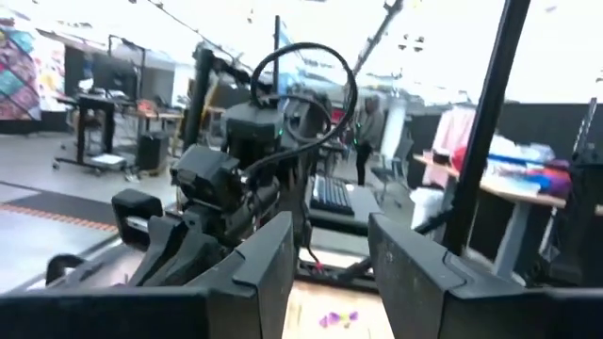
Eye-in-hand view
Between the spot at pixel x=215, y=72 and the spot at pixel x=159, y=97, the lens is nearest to the spot at pixel x=215, y=72.
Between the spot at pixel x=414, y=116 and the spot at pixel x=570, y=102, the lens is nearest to the spot at pixel x=570, y=102.
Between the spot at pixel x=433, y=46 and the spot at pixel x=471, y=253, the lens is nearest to the spot at pixel x=471, y=253.
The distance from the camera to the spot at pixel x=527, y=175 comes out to 201 cm.
